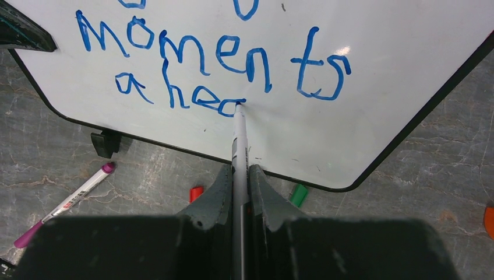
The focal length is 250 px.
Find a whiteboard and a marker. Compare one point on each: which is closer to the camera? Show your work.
Whiteboard: at (391, 46), depth: about 12.7 cm
Marker: at (107, 169), depth: about 26.4 cm
Compare the depths: 12.7 < 26.4
Answer: whiteboard
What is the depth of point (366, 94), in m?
0.151
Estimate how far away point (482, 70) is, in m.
0.246
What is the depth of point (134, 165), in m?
0.271
